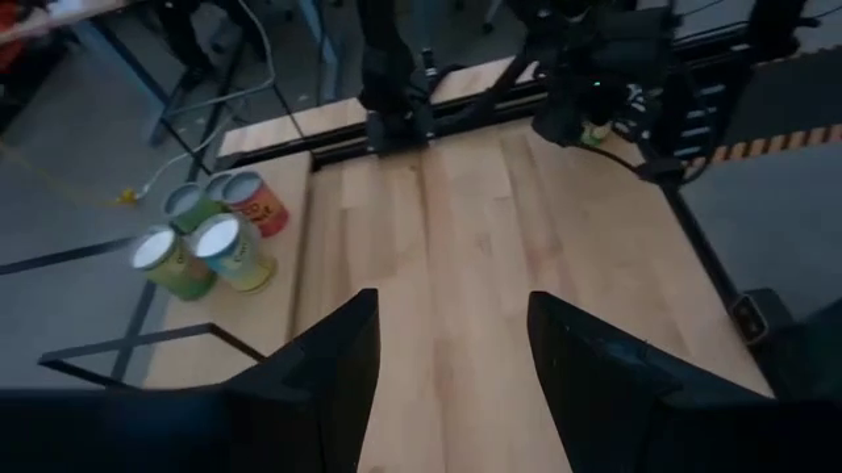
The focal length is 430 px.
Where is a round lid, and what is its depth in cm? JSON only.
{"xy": [155, 243], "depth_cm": 56.0}
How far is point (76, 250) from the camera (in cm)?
223.9
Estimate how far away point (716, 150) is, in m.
0.818
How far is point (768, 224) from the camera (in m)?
1.445
